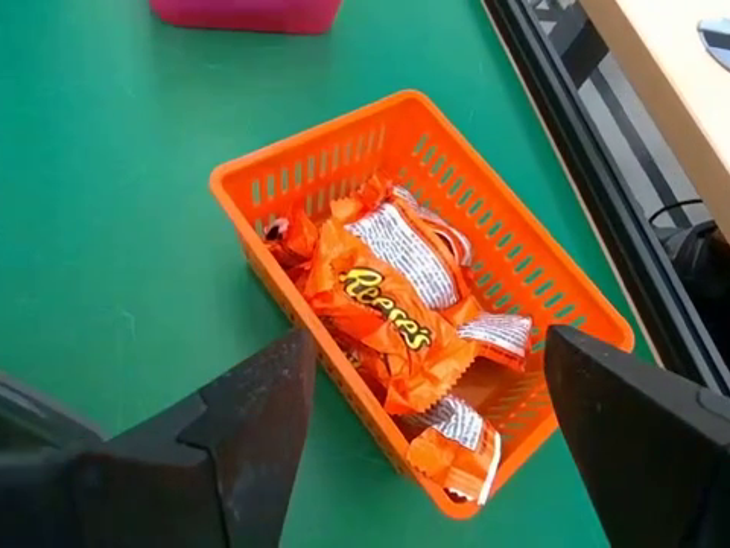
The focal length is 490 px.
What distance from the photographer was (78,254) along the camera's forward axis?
0.221 metres

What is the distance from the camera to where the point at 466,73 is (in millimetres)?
336

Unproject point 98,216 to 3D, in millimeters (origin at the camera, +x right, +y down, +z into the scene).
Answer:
(-123, -26, 231)

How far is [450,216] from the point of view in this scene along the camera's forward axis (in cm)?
24.4

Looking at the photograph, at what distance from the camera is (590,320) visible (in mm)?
211

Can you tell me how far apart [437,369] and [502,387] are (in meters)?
0.062

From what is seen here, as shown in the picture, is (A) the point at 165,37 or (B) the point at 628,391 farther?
(A) the point at 165,37

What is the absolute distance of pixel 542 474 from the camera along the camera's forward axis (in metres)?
0.226

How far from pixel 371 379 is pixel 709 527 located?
0.130m

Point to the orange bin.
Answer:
(339, 376)

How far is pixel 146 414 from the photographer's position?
0.654ft

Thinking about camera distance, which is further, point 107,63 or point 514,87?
point 514,87

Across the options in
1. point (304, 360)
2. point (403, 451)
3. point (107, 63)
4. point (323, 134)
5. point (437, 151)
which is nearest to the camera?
point (304, 360)

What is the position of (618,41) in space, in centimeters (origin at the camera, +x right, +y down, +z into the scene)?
(20.1, -18.4, 38.3)

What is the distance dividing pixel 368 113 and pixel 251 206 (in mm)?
66

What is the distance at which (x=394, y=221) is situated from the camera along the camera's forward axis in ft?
0.725

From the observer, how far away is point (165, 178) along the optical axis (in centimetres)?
24.7

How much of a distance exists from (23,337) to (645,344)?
0.302m
